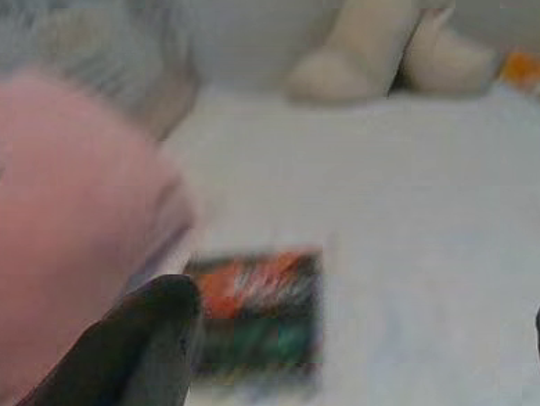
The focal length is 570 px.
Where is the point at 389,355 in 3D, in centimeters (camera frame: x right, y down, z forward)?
(10.2, 13.0, 46.7)

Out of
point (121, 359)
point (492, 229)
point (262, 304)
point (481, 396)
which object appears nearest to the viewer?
point (121, 359)

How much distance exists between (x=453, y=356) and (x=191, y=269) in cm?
28.6

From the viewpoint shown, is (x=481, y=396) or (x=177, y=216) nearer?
(x=481, y=396)

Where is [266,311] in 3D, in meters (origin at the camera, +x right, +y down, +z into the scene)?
(-0.003, 0.101, 0.525)

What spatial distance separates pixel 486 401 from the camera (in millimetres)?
413

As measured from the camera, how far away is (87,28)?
99.7 cm

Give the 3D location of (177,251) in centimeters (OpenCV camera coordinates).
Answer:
(-10.4, 5.7, 66.6)

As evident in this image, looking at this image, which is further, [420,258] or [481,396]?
[420,258]

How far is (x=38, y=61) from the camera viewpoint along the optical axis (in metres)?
0.822

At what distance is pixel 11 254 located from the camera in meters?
0.438

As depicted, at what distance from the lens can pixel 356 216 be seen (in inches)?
28.65

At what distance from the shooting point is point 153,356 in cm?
7.7

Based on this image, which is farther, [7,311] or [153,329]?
[7,311]

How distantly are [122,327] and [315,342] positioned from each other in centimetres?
41.3

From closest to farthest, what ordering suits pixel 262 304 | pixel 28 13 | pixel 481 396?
pixel 481 396 → pixel 262 304 → pixel 28 13

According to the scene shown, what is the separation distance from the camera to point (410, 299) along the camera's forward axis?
54.0cm

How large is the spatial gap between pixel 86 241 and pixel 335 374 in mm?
238

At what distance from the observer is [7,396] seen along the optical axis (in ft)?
1.361

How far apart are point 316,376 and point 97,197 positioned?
0.255 metres

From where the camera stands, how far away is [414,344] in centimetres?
47.7

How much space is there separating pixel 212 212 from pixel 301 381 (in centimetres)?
37.0

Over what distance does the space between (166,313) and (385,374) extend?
0.396 meters
